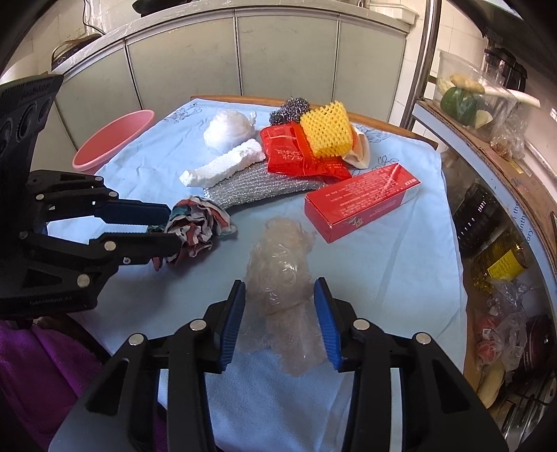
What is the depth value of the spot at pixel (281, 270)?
roughly 4.9 inches
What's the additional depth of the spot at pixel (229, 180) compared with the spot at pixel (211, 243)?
roughly 1.9 inches
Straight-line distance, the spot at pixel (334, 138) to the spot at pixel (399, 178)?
roughly 3.3 inches
